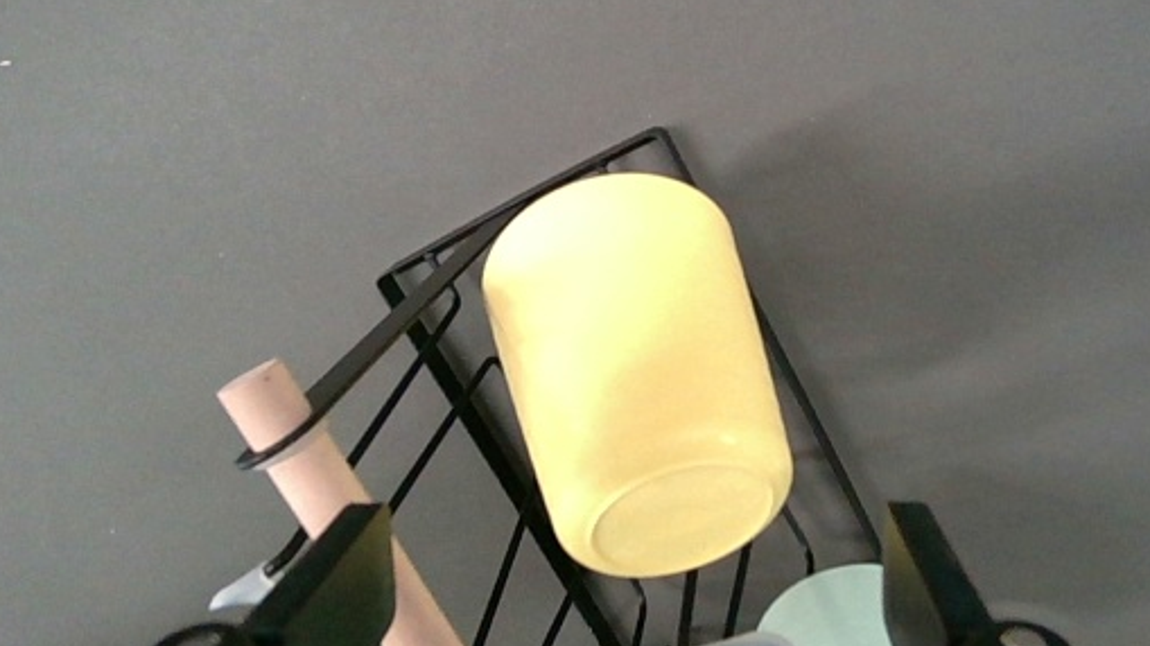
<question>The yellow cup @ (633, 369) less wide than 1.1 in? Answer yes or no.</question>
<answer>no</answer>
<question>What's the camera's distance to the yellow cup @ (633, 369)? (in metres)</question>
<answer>0.20 m</answer>
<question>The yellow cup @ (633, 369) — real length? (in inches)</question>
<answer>4 in</answer>
